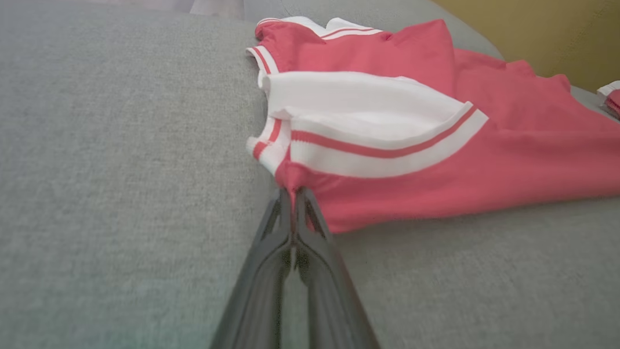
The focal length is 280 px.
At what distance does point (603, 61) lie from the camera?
61.5 centimetres

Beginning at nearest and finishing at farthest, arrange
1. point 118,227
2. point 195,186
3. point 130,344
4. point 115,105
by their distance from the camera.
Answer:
point 130,344, point 118,227, point 195,186, point 115,105

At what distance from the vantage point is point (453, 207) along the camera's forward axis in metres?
0.145

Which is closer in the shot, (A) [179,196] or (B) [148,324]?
(B) [148,324]

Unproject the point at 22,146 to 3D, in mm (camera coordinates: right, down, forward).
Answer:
(-131, -13, 116)

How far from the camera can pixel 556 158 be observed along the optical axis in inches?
7.91

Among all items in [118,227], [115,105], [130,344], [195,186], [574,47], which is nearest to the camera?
[130,344]

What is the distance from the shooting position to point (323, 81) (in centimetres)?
17.4

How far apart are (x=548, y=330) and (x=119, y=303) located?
0.578 ft

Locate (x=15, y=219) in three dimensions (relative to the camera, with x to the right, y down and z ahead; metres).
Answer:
(-0.111, 0.017, 0.095)

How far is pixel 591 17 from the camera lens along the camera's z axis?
1.848 feet

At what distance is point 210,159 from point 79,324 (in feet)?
0.268

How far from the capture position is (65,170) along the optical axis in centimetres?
11.4

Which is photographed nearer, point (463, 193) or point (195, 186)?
point (195, 186)

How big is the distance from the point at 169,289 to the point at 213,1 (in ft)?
5.818

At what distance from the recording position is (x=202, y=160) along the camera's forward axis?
0.136m

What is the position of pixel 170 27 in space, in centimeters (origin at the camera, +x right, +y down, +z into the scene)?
(-12.5, -13.2, 24.2)

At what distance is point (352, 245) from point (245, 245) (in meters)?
0.047

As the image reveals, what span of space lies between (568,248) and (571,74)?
0.685 m

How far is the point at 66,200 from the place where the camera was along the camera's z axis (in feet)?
0.346

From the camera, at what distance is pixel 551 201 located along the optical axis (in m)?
0.183

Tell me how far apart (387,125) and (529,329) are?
11.6 cm
